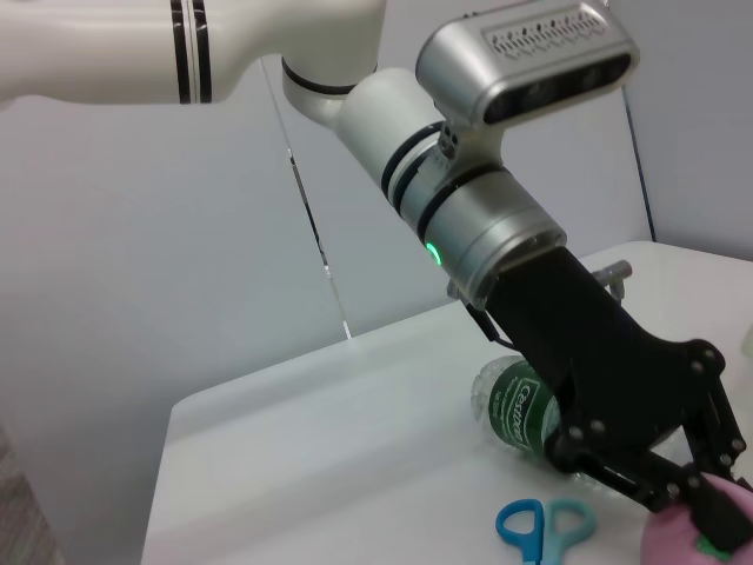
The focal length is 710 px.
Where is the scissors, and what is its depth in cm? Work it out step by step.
Location: (542, 546)
Opposite edges: (498, 532), (592, 532)
Span in the image = 592 - 498 = 94 px
Real span: about 5.0 cm
Distance from the camera = focal length * real span / span in the image = 710 * 5.0 / 94 = 37.8 cm
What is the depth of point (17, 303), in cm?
76.4
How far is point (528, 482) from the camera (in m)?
0.446
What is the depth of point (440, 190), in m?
0.360
